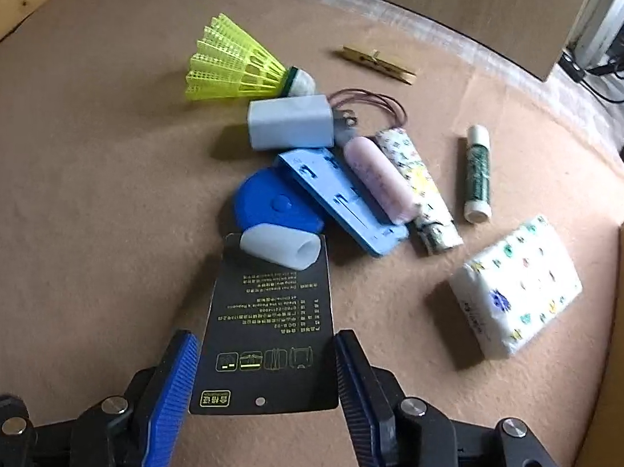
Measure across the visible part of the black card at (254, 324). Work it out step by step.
True span ≈ 4.7 cm
Edges: (207, 324), (332, 324)
Apparent span = 332 - 207 = 125 px
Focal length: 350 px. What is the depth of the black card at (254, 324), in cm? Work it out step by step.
Distance from the camera = focal length * true span / apparent span = 350 * 4.7 / 125 = 13.2 cm
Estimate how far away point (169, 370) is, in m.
0.09
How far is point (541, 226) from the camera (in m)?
0.15
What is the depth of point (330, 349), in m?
0.12
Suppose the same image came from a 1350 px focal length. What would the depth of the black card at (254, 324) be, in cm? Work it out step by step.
Distance from the camera = focal length * true span / apparent span = 1350 * 4.7 / 125 = 50.8 cm
